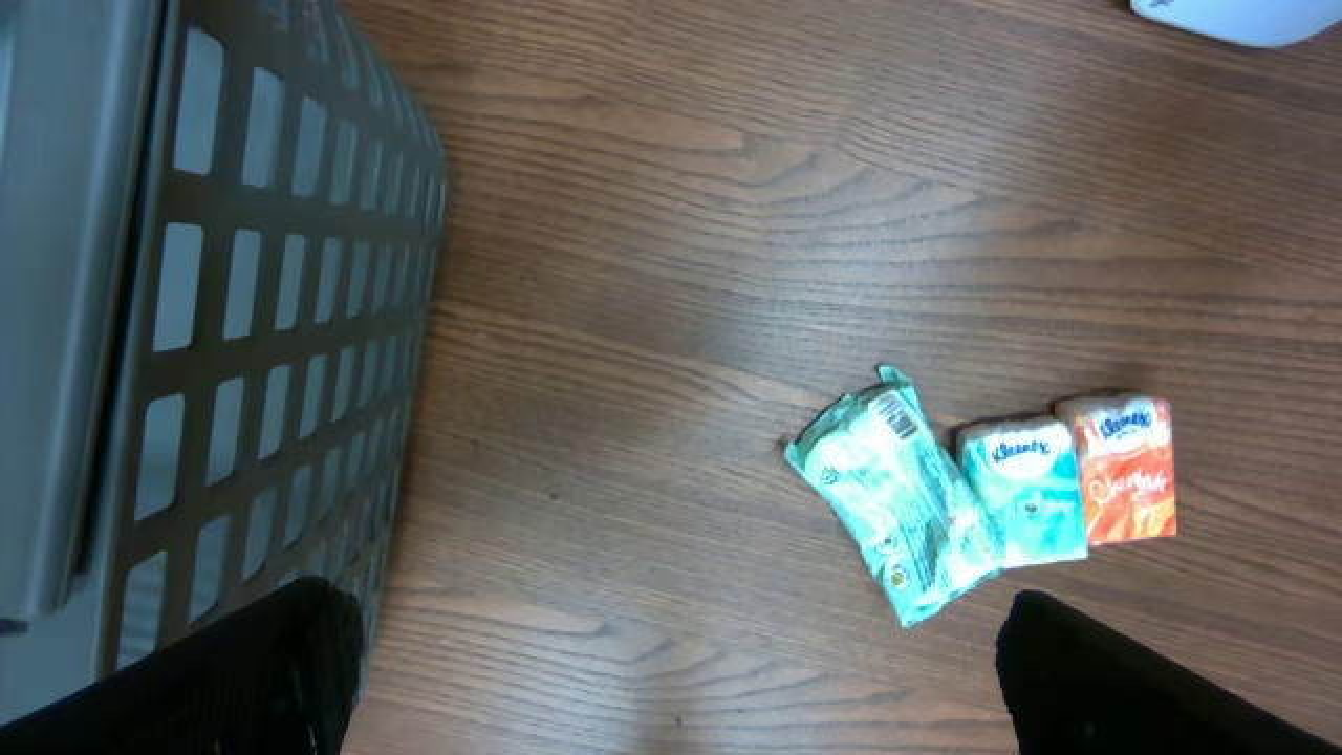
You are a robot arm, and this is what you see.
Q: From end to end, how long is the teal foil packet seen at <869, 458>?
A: ~11.6 cm
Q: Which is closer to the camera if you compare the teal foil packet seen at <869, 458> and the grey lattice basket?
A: The grey lattice basket
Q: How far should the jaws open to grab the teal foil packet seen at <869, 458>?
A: ~6.5 cm
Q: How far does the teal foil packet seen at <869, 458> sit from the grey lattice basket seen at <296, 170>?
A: ~28.7 cm
